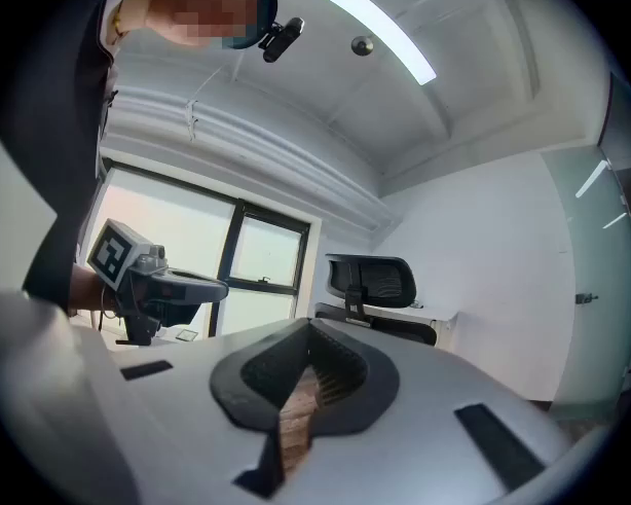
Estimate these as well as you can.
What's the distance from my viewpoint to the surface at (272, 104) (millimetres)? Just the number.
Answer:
1444
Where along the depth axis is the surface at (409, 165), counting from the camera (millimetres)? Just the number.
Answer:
2075
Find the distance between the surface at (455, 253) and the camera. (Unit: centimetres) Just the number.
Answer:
135.0
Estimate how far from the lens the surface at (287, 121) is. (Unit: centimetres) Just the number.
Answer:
155.2
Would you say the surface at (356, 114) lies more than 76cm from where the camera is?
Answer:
yep
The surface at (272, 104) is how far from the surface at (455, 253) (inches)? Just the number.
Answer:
109.5
